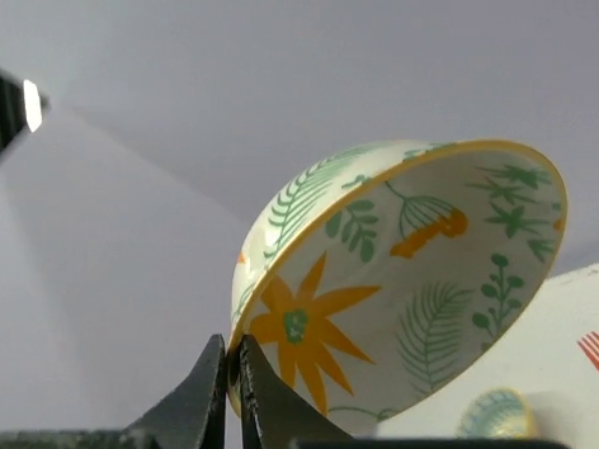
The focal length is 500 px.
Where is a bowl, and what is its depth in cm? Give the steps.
Location: (499, 414)
Edge pixels: (465, 413), (531, 413)
Apparent size = 531 − 465 = 66 px
True size ≈ 8.6 cm
Depth = focal length × true size / apparent size = 500 × 8.6 / 66 = 65.2 cm
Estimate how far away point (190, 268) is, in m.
1.027
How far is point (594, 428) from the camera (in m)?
0.564
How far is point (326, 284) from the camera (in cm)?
18.7
